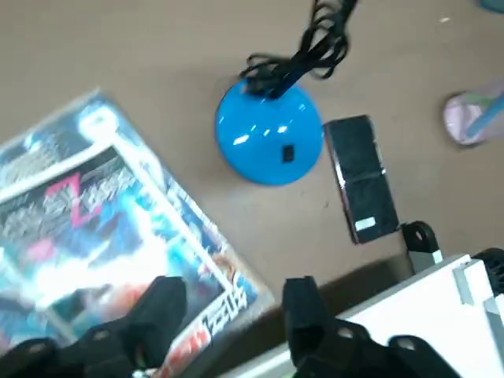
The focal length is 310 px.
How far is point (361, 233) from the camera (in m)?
0.41
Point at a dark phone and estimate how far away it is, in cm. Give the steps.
Location: (366, 196)
Opposite edges: (345, 119), (377, 237)
Span in pixels = √((377 − 345)² + (237 − 119)²) = 122 px
Actual span ≈ 17.0 cm
Depth = focal length × actual span / span in pixels = 310 × 17.0 / 122 = 43.2 cm
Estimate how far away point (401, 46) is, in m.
0.49
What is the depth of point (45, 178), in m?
0.29
